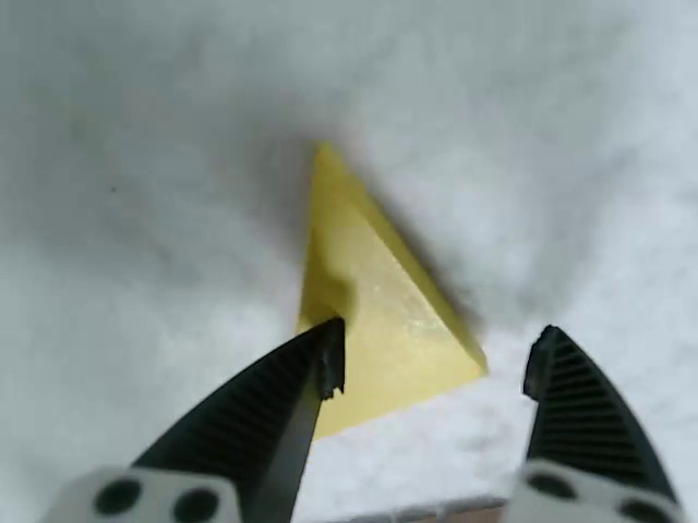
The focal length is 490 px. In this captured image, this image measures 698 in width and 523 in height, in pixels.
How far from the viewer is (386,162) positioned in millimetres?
100

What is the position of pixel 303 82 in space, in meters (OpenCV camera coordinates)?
(-0.011, -0.034, 0.093)

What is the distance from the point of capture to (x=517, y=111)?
9.3 centimetres

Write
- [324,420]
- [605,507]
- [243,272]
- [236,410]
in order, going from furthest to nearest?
[324,420] → [243,272] → [236,410] → [605,507]

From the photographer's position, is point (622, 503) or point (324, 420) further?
point (324, 420)

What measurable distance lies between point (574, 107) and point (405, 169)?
0.109 ft

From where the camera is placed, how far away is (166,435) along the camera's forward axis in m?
0.086

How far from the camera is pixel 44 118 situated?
102mm

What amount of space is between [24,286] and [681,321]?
0.538 ft

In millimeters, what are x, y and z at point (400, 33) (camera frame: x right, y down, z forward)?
(7, -40, 85)

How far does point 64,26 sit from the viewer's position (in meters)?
0.091

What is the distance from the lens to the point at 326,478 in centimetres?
16.1

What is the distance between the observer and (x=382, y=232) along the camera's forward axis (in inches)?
4.26

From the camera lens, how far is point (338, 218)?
0.106 metres

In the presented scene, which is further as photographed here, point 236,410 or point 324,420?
point 324,420

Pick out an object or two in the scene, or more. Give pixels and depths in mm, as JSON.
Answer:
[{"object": "yellow triangle", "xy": [371, 317], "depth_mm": 121}]

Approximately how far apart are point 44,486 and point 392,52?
197 mm

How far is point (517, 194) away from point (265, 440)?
0.069 meters
